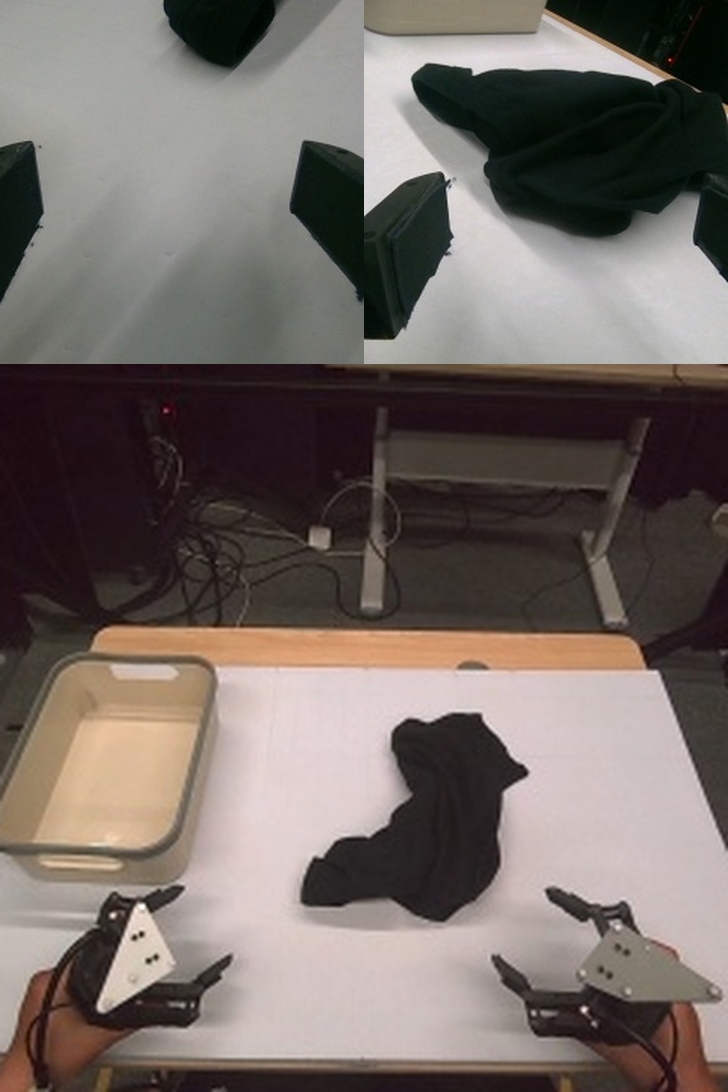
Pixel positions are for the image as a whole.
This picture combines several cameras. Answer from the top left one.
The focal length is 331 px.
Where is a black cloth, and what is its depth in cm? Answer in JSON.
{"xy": [219, 23], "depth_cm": 16.6}
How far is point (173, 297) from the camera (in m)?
0.120
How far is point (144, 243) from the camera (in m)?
0.136
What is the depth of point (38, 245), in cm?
15.3
